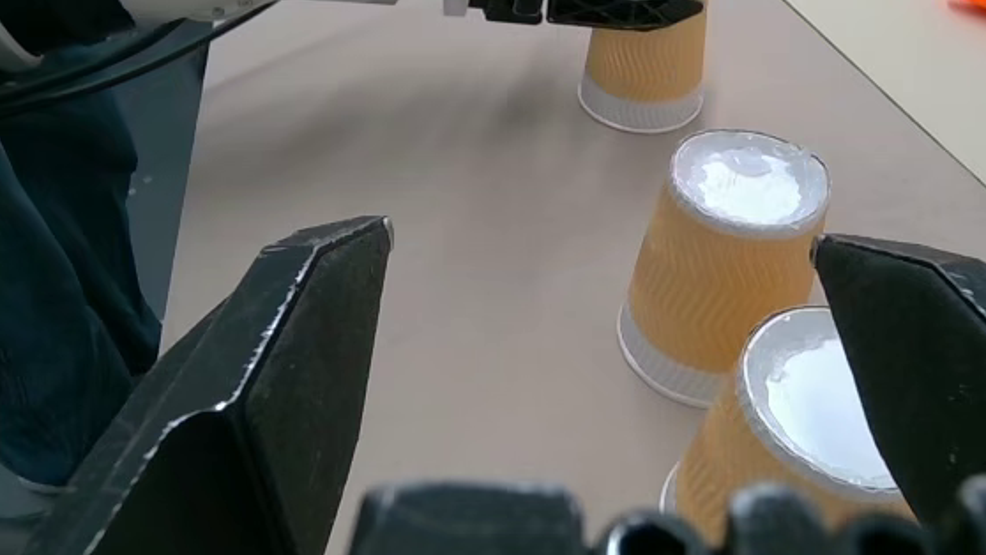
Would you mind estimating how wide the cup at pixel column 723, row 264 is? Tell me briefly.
My estimate is 0.059m.
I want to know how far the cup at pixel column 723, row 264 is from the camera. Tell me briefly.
0.223m, roughly.
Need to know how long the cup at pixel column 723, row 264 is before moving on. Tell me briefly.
Around 0.103m long.
